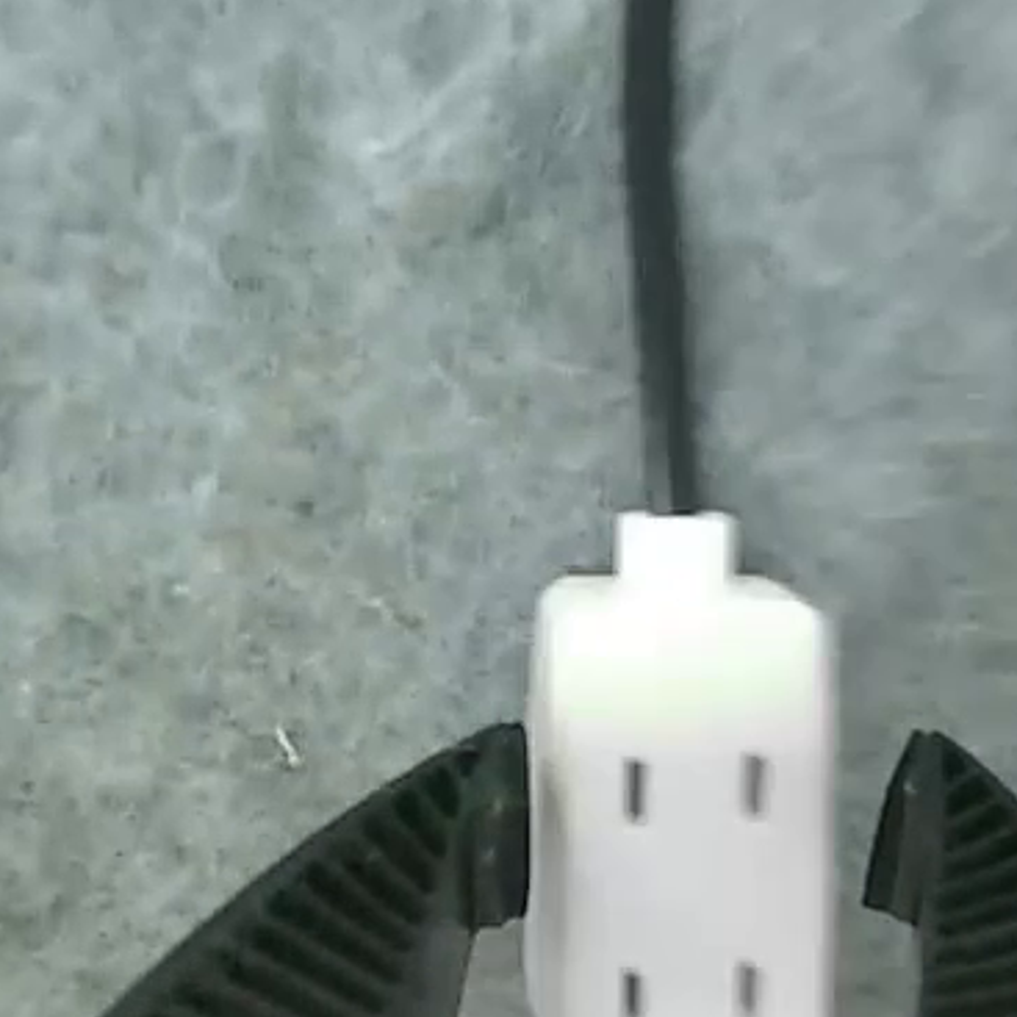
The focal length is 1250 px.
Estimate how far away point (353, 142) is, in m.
0.125
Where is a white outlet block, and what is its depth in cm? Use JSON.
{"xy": [683, 849], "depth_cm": 12.3}
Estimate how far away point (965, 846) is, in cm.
10.9
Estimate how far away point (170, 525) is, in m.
0.130
